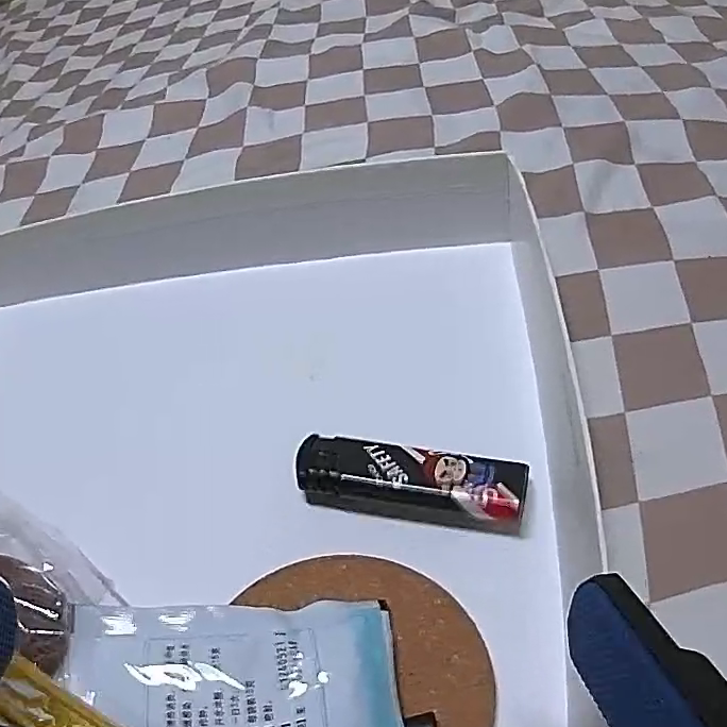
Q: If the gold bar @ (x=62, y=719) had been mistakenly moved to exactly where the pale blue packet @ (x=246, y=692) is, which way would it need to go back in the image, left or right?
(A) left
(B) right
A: (A) left
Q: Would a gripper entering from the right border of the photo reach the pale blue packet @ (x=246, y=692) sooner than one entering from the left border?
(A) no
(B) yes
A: (A) no
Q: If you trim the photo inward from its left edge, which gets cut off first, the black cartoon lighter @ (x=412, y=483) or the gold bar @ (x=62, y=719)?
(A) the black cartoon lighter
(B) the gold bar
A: (B) the gold bar
